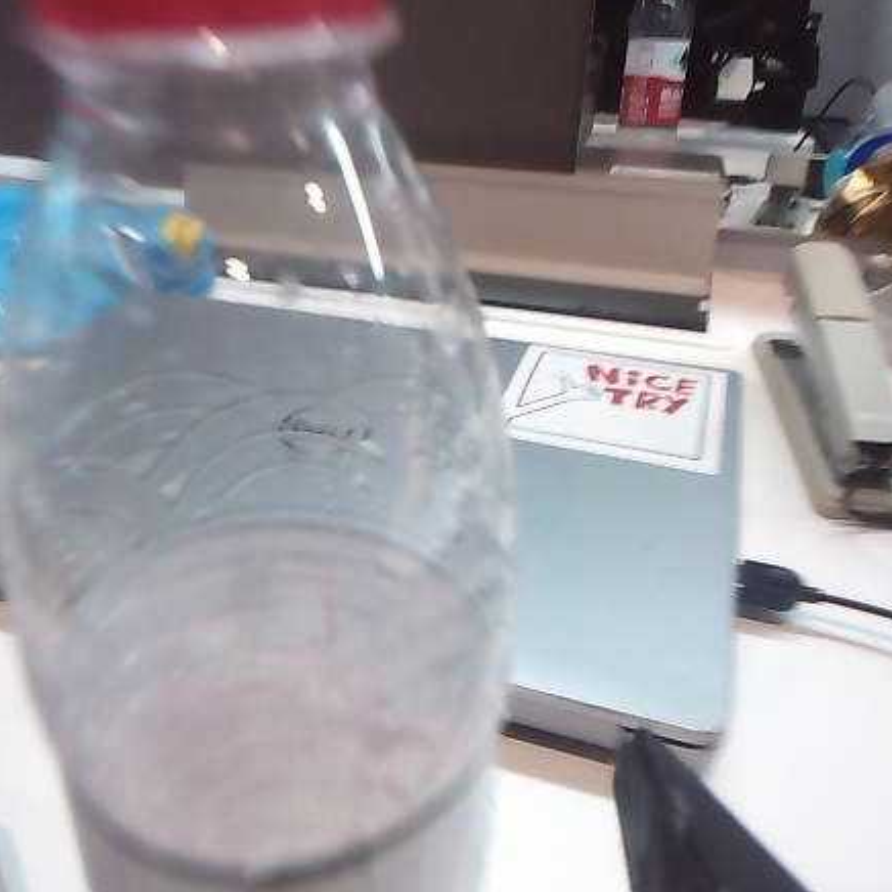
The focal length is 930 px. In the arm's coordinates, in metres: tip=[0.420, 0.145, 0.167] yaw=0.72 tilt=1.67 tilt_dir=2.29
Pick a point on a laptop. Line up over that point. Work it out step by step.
Laptop: at (625, 442)
Going straight down, the gripper lands at: (281, 826)
Offset right in the picture ≈ 0.109 m
Offset up in the picture ≈ 0.259 m
Picture right, in the arm's axes = (cos(yaw), sin(yaw)) = (cos(0.72), sin(0.72)) = (0.752, 0.659)
Picture up, in the arm's axes = (-sin(yaw), cos(yaw)) = (-0.659, 0.752)
Move = offset right × picture right + offset up × picture up = 0.109 × (0.752, 0.659) + 0.259 × (-0.659, 0.752) = (-0.089, 0.267) m
Target = tip + move = (0.420, 0.145) + (-0.089, 0.267) = (0.331, 0.412) m
Length of the move = √((-0.089)² + 0.267²) = 0.281 m
Lined up to begin with (within 0.02 m)? 0.281 ≥ 0.02, so no
